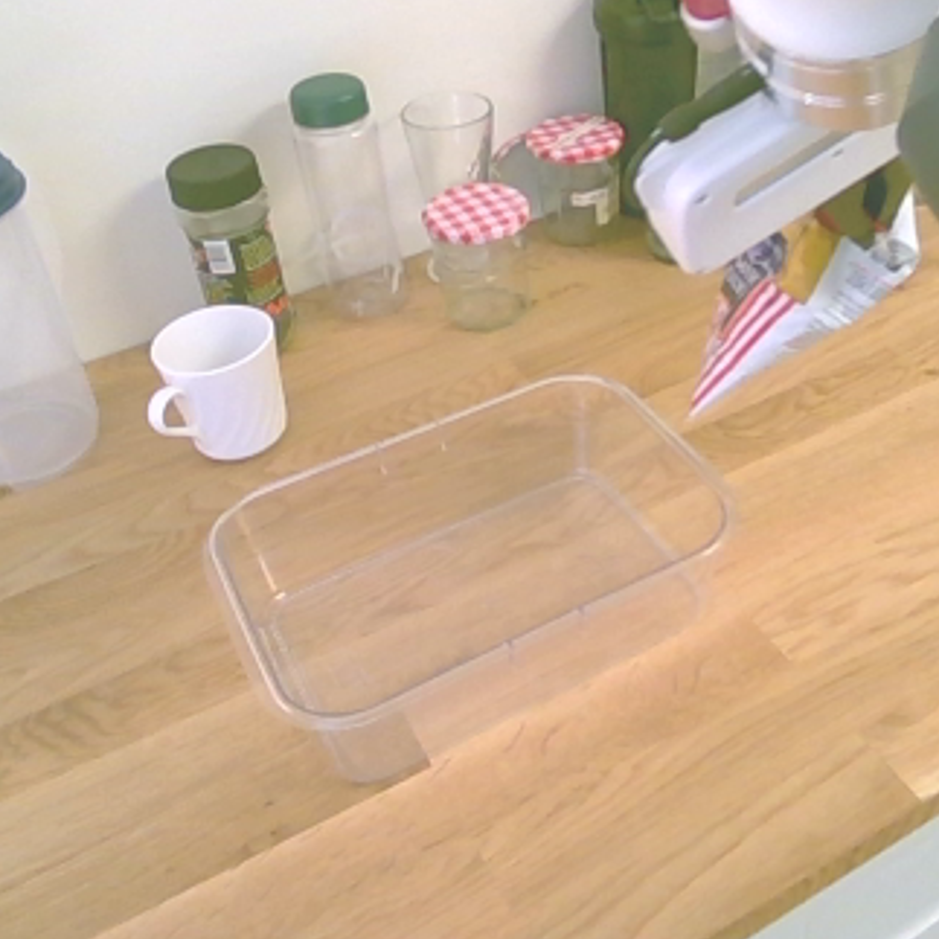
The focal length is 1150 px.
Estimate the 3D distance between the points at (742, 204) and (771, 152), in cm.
3.1
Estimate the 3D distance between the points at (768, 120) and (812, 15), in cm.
7.2
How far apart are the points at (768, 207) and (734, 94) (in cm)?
6.6
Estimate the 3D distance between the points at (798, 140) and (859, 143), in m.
0.040
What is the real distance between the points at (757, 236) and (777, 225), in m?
0.010
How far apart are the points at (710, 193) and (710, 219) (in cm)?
1.9
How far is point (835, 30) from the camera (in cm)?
37.6
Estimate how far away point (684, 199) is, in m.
0.449
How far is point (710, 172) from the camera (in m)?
0.443
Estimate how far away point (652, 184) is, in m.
0.453
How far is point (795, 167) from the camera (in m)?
0.470
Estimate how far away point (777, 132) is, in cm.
44.2
